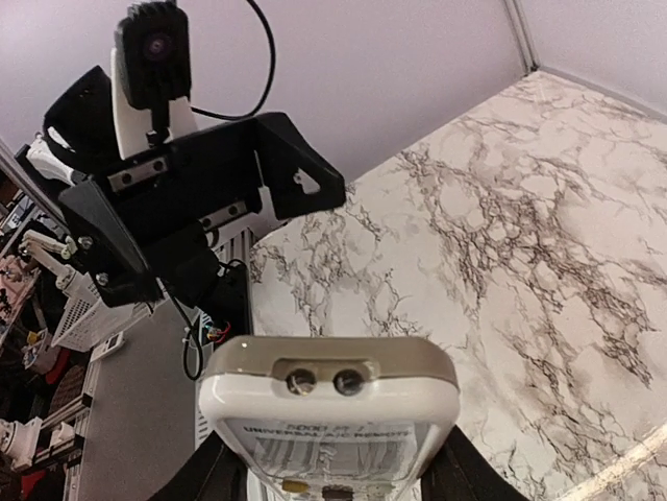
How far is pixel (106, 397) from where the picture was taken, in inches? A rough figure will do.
The depth is 25 in.
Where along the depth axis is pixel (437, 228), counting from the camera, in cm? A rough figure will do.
The depth is 47 cm.
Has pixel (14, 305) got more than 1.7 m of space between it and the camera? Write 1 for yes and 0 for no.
1
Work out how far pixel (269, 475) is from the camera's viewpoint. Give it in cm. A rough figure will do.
Roughly 8 cm from the viewpoint.
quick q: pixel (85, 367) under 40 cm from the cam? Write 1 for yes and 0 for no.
0
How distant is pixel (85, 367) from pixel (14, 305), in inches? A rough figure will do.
They're about 106 in apart.
